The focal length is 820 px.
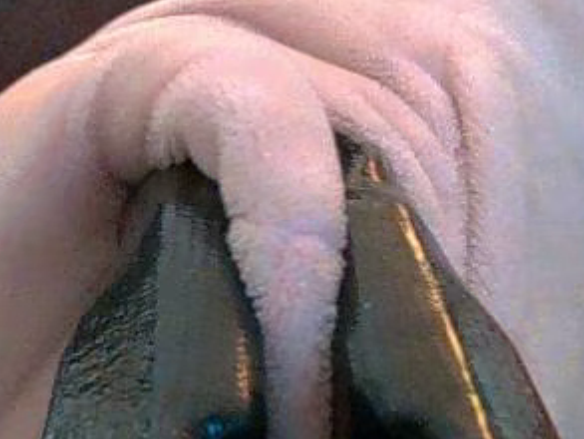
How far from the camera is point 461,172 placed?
105 mm

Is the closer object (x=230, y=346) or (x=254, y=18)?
(x=230, y=346)

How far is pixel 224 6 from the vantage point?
0.106 meters

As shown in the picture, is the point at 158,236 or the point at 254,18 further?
the point at 254,18

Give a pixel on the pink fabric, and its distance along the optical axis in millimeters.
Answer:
[282,224], 69 millimeters

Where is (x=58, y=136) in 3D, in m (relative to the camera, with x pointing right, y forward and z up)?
(-0.027, 0.090, 0.009)

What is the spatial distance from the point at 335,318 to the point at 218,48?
1.33 inches

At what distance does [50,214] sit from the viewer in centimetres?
9.2

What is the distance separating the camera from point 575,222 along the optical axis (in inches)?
4.87

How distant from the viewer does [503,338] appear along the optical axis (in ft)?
0.223

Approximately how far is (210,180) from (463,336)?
27 millimetres

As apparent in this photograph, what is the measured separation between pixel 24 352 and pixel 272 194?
0.142 feet

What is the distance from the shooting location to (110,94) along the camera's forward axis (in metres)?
0.088

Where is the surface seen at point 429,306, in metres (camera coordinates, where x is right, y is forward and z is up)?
(0.011, 0.066, -0.007)

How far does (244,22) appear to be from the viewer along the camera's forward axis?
0.104m

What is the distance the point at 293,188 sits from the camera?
0.071 metres

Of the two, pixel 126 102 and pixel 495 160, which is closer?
pixel 126 102

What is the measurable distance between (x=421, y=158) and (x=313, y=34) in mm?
21
